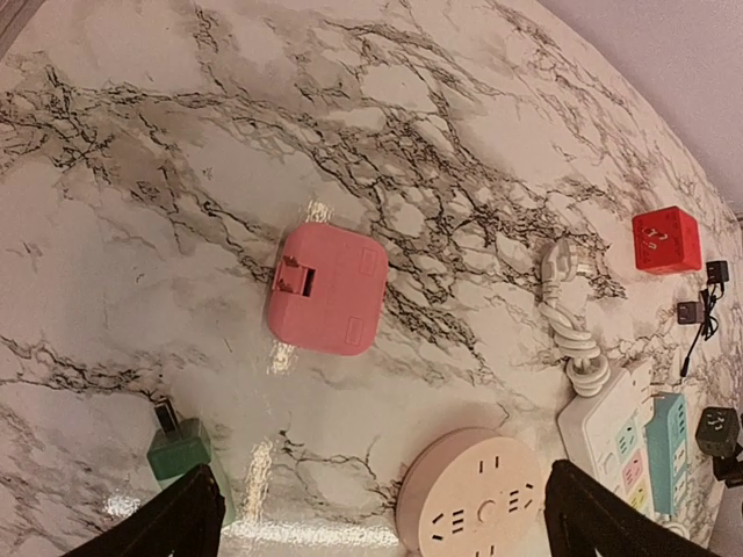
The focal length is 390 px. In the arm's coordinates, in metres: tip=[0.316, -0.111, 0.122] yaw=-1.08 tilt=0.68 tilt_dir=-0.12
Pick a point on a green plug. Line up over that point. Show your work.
Green plug: at (181, 446)
Going straight down, the gripper lands at: (290, 409)
Error right in the picture ≈ -0.057 m
Error up in the picture ≈ -0.006 m
Picture right, in the arm's axes = (cos(yaw), sin(yaw)) = (cos(-1.08), sin(-1.08)) = (0.471, -0.882)
Picture up, in the arm's axes = (-sin(yaw), cos(yaw)) = (0.882, 0.471)
Move = error right × picture right + error up × picture up = -0.057 × (0.471, -0.882) + (-0.006) × (0.882, 0.471) = (-0.032, 0.047) m
Goal = tip + move = (0.316, -0.111) + (-0.032, 0.047) = (0.284, -0.064) m
Length of the move = √((-0.032)² + 0.047²) = 0.057 m
Lined up before moving (within 0.02 m)? 0.057 ≥ 0.02, so no
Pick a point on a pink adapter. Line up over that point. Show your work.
Pink adapter: at (331, 272)
Going straight down, the gripper lands at: (290, 409)
Error right in the picture ≈ 0.019 m
Error up in the picture ≈ 0.073 m
Picture right, in the arm's axes = (cos(yaw), sin(yaw)) = (cos(-1.08), sin(-1.08)) = (0.471, -0.882)
Picture up, in the arm's axes = (-sin(yaw), cos(yaw)) = (0.882, 0.471)
Move = error right × picture right + error up × picture up = 0.019 × (0.471, -0.882) + 0.073 × (0.882, 0.471) = (0.073, 0.018) m
Goal = tip + move = (0.316, -0.111) + (0.073, 0.018) = (0.389, -0.093) m
Length of the move = √(0.073² + 0.018²) = 0.075 m
Lined up before moving (within 0.02 m)? 0.075 ≥ 0.02, so no
